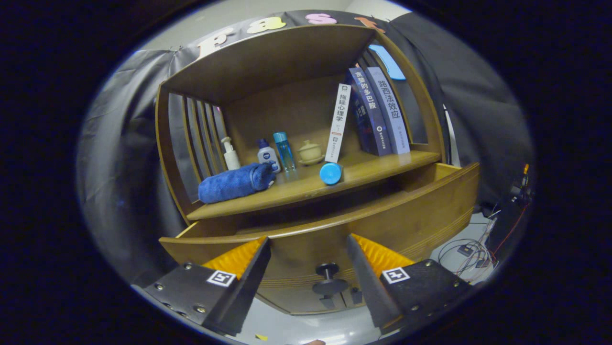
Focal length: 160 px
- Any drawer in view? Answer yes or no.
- Yes.
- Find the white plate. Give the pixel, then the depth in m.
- I can't tell, because I don't see any white plate.
